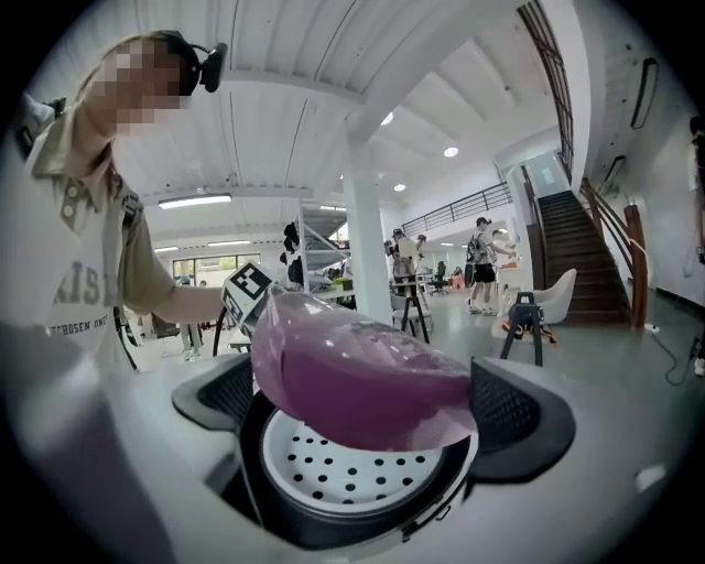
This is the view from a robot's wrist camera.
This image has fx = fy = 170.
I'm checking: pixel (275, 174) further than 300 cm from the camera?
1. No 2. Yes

1. No

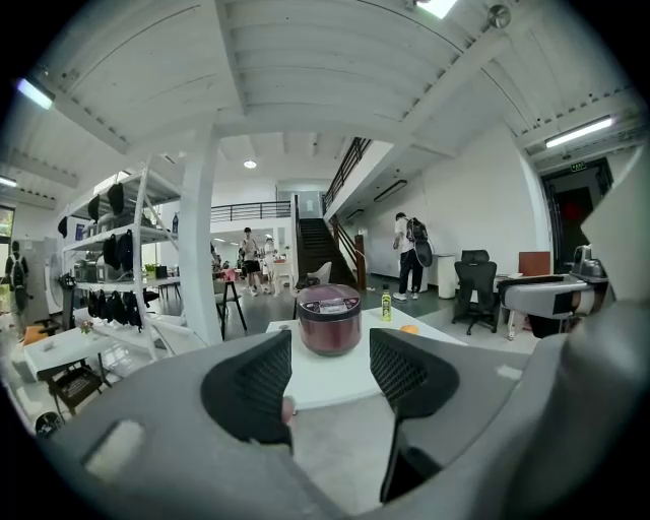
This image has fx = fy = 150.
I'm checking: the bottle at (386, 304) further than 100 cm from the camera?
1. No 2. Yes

1. No

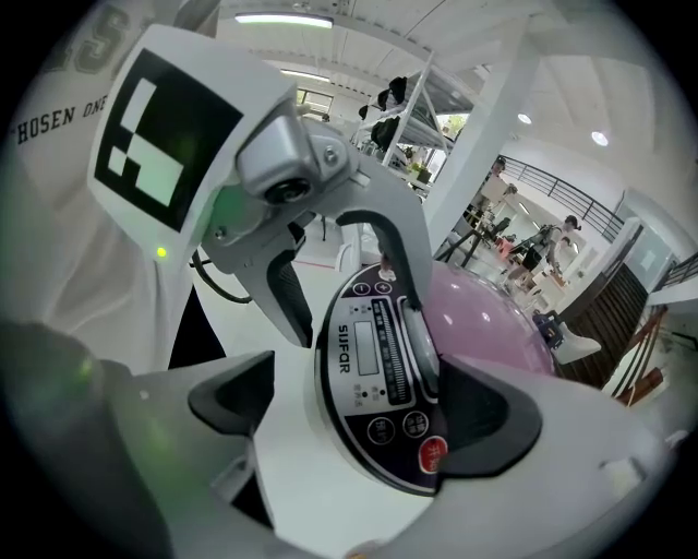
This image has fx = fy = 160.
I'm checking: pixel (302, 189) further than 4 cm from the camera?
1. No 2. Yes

2. Yes

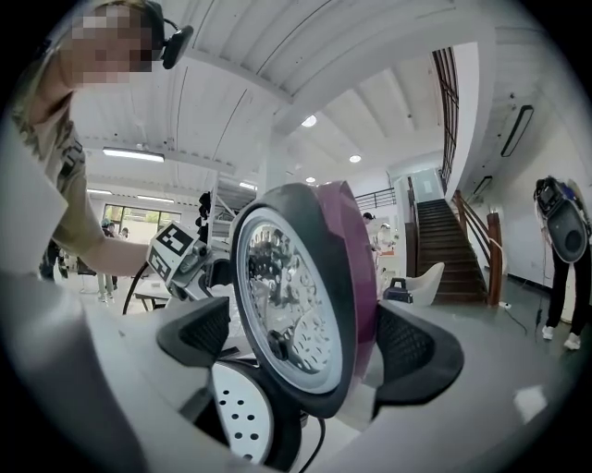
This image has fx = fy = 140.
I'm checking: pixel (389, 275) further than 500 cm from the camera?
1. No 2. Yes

1. No

